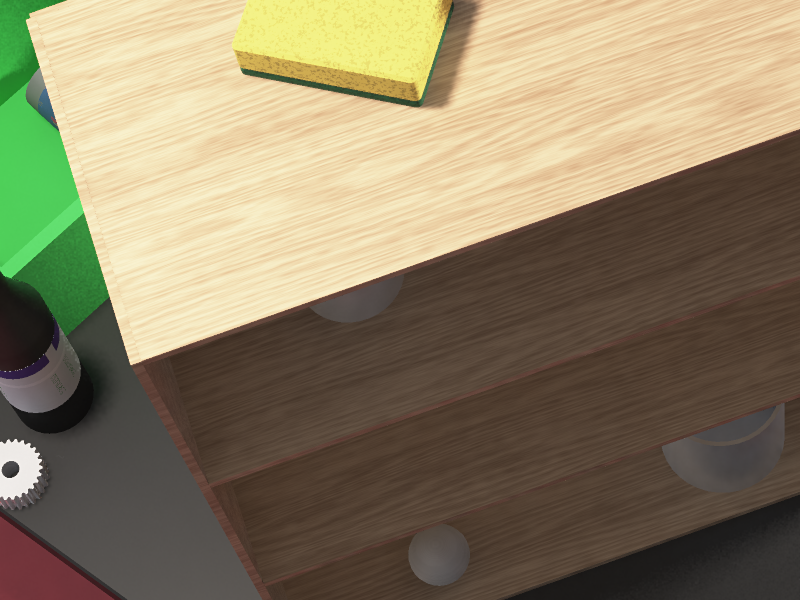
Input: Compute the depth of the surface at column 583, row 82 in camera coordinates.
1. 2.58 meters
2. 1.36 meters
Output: 2. 1.36 meters
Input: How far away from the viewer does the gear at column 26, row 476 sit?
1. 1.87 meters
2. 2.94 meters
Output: 1. 1.87 meters
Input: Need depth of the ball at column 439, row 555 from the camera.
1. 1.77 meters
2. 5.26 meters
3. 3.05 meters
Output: 1. 1.77 meters
